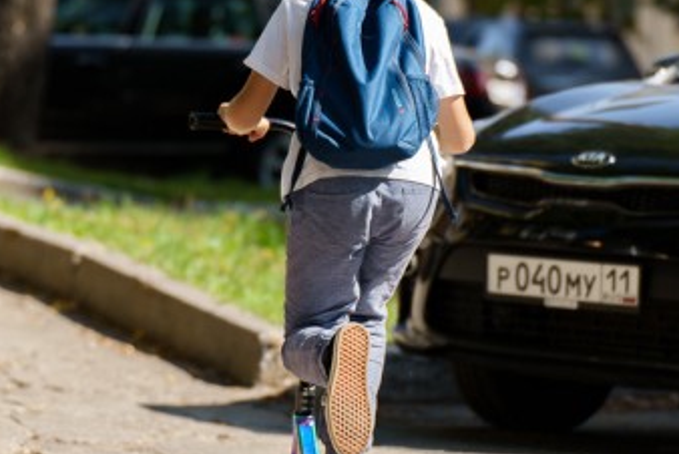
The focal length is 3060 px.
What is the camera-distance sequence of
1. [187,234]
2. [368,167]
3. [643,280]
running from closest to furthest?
[368,167]
[643,280]
[187,234]

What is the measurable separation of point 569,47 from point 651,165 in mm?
28602

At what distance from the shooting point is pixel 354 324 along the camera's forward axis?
22.6 feet

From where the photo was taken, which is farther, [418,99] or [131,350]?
[131,350]

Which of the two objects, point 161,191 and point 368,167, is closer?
point 368,167

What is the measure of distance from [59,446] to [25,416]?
729mm

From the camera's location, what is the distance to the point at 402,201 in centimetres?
692

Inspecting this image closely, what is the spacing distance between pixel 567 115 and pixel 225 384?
1686mm

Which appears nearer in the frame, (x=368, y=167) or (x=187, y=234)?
(x=368, y=167)

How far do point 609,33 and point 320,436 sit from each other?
31246 millimetres

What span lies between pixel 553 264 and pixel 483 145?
60 cm

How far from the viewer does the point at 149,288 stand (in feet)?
38.1

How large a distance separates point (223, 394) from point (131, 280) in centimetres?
156

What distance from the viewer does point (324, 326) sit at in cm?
699

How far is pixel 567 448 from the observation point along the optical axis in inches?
381

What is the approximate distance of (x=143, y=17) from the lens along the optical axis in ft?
68.0

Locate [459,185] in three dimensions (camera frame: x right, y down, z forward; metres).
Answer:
(0.38, -0.13, 9.70)

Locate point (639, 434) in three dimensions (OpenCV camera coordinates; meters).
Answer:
(1.01, 0.70, 10.29)

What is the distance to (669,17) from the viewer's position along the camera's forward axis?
47486mm

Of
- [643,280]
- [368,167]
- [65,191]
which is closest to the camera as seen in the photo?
[368,167]

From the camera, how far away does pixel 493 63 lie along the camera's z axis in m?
23.9

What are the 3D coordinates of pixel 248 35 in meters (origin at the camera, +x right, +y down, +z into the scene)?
(-0.62, -1.31, 20.88)

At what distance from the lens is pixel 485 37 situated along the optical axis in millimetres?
38022
